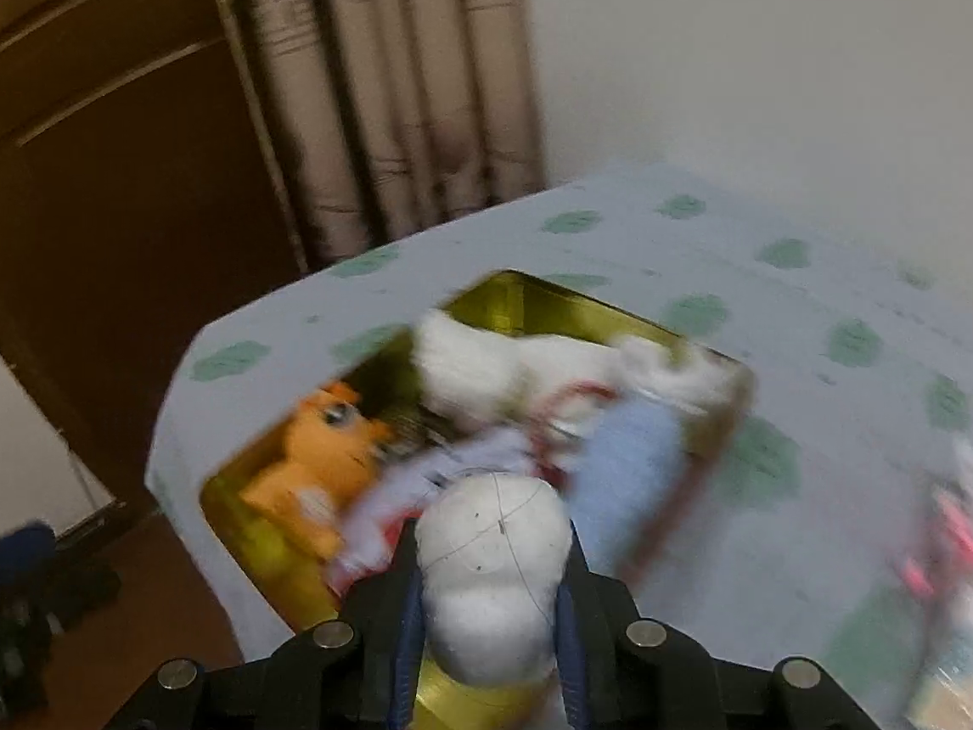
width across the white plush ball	2.7 centimeters.
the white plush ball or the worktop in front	The white plush ball.
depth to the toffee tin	19.8 centimeters.
